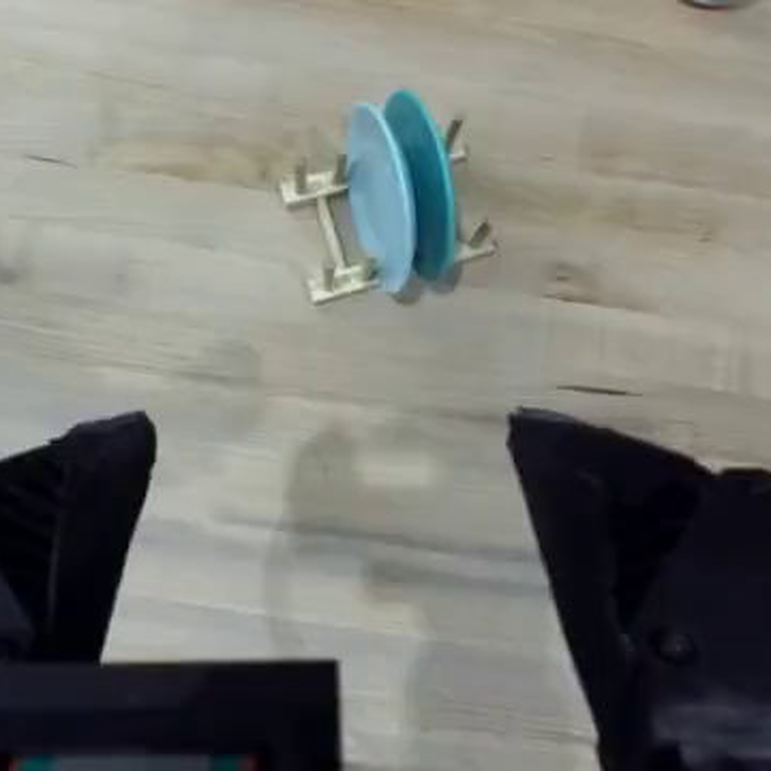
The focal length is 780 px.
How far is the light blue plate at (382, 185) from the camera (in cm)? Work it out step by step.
True span ≈ 11.0 cm
Opposite edges: (373, 106), (389, 292)
Apparent span = √((389 - 373)² + (292 - 106)²) = 187 px
Depth = focal length × true span / apparent span = 780 × 11.0 / 187 = 45.9 cm
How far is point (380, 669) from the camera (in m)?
0.510
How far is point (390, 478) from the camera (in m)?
0.520
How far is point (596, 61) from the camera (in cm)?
54.7
